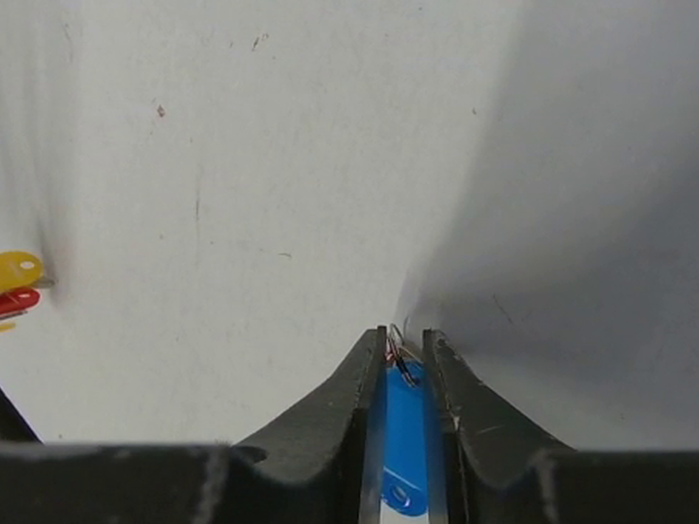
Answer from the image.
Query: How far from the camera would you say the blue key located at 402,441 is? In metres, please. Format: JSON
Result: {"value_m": 0.16}
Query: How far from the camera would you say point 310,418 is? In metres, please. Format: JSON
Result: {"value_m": 0.09}
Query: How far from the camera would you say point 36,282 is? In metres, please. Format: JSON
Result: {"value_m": 0.31}
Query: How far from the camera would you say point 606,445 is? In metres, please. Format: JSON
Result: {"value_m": 0.13}
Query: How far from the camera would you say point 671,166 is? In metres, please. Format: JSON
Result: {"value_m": 0.11}
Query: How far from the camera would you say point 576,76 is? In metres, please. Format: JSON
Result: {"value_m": 0.12}
